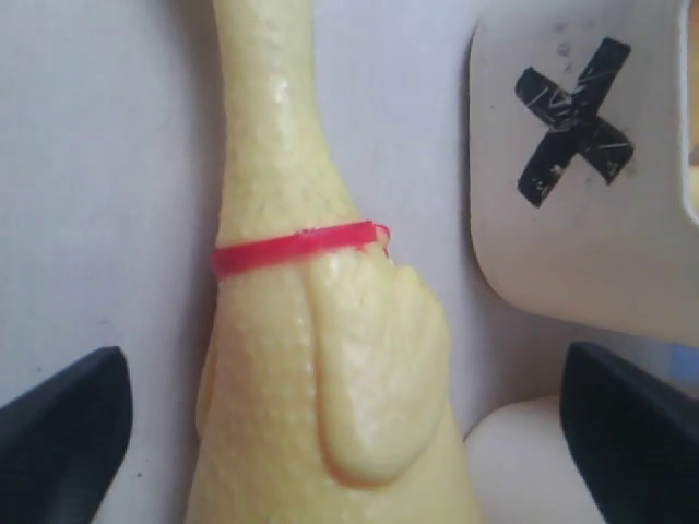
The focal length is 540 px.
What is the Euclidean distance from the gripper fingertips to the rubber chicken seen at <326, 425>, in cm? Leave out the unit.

1

